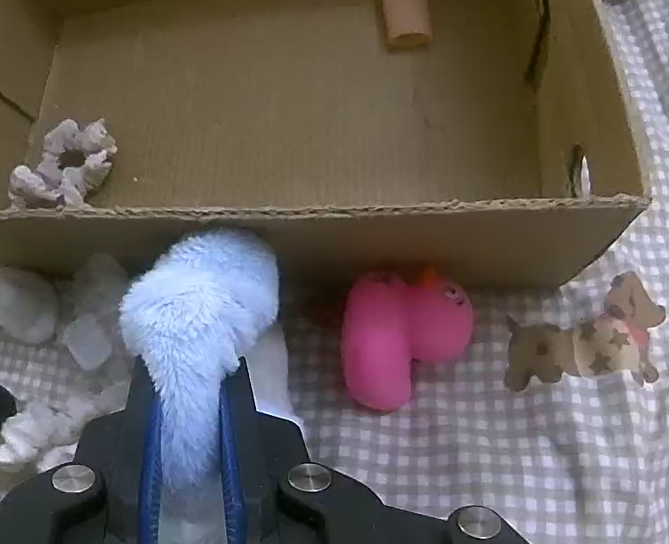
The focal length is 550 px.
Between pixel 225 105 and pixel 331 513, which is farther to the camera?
pixel 225 105

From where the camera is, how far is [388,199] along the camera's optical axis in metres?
0.23

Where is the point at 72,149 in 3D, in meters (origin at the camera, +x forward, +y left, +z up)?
(0.259, 0.136, 0.065)

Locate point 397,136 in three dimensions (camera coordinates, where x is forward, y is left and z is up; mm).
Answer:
(244, -30, 60)

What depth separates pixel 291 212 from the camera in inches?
5.34

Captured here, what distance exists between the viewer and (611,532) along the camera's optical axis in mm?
148

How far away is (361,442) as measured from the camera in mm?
190

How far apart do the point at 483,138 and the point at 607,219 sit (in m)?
0.11

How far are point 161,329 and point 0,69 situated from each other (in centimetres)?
23.4

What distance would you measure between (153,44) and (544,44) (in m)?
0.21

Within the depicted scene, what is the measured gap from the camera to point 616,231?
14.4 cm

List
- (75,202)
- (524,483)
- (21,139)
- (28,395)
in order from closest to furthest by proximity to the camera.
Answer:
(524,483), (28,395), (75,202), (21,139)

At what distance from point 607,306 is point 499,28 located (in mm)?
145

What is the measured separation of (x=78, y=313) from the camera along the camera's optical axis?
0.22 meters

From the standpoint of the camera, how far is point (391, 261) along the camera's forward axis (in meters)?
0.17

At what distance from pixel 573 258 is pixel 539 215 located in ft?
0.16

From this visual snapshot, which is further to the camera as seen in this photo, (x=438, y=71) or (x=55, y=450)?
(x=438, y=71)

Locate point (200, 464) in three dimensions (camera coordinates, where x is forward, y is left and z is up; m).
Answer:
(0.100, 0.024, -0.038)

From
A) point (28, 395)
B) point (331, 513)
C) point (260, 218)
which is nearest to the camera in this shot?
point (331, 513)

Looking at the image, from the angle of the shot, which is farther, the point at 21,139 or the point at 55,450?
the point at 21,139

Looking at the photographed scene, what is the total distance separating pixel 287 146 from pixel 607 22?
6.17 inches

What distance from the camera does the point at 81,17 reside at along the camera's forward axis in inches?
11.74

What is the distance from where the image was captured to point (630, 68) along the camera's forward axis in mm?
244
